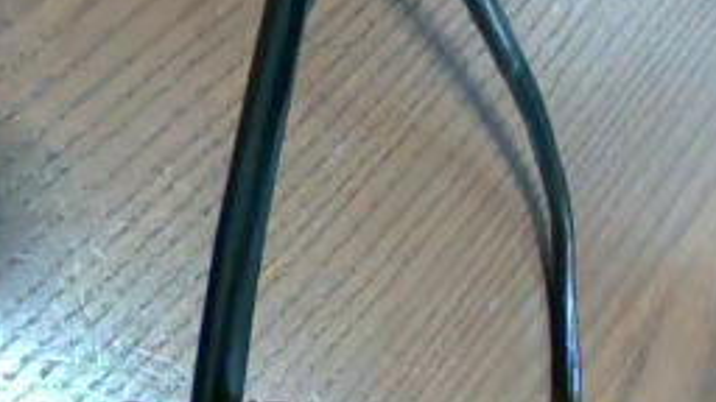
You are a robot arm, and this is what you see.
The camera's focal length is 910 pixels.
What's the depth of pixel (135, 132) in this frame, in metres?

Approximately 0.124m.

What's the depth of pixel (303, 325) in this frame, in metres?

Approximately 0.155m.

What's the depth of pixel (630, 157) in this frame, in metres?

Approximately 0.231m.

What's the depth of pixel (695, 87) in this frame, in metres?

Approximately 0.254m.

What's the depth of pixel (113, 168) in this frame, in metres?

Approximately 0.122m.

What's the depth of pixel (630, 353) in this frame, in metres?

Approximately 0.245m.

